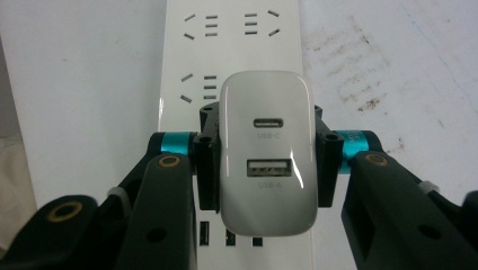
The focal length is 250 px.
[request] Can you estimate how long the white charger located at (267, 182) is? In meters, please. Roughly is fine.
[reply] 0.06 m
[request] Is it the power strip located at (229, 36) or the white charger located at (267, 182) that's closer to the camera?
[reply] the white charger
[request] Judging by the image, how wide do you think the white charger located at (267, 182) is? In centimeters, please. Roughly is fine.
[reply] 3 cm
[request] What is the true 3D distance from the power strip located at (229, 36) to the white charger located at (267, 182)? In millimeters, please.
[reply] 105 mm
